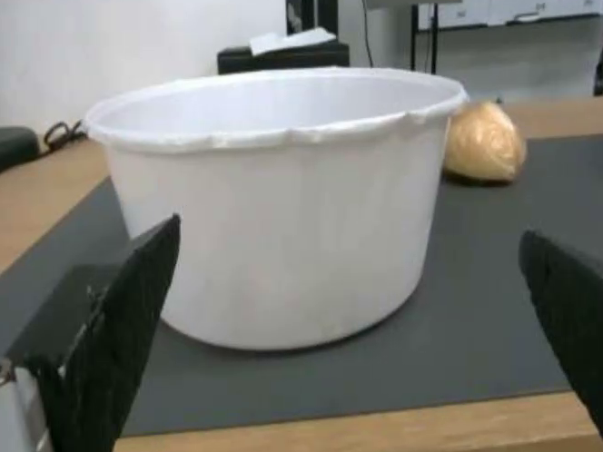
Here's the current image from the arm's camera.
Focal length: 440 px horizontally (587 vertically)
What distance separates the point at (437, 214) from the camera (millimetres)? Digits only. 379
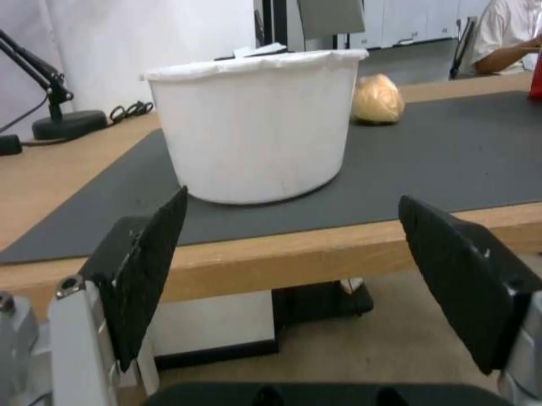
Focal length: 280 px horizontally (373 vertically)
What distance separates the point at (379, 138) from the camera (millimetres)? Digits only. 395
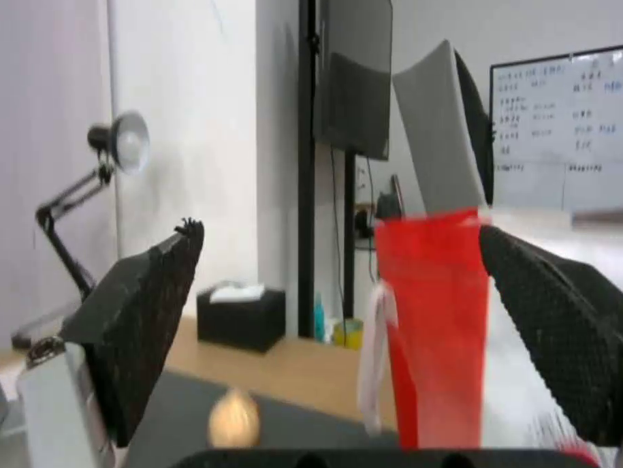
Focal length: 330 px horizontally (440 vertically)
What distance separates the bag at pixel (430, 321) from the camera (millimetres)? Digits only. 235
